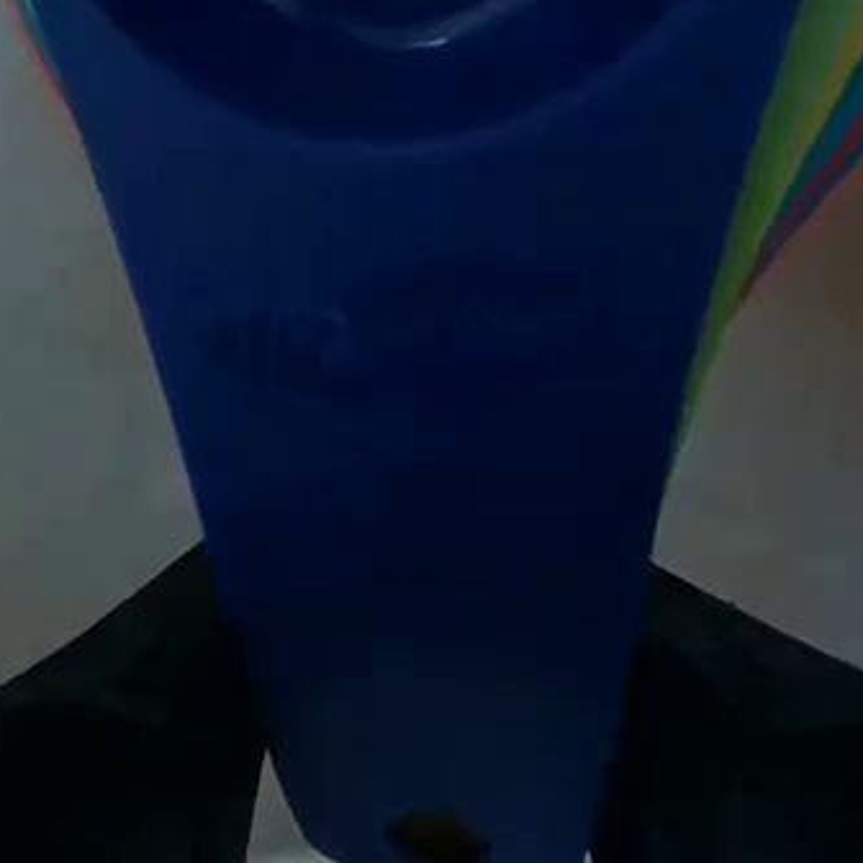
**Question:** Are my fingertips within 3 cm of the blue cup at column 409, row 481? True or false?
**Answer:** false

